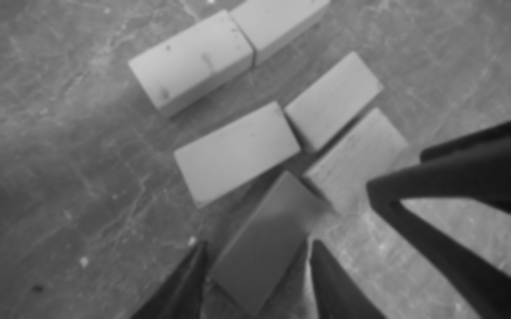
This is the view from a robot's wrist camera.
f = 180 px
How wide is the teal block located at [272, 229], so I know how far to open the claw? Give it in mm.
31mm
